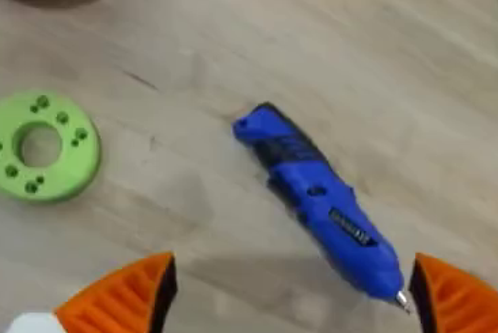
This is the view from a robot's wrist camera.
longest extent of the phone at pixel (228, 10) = Not in view.
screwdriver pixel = (322, 220)
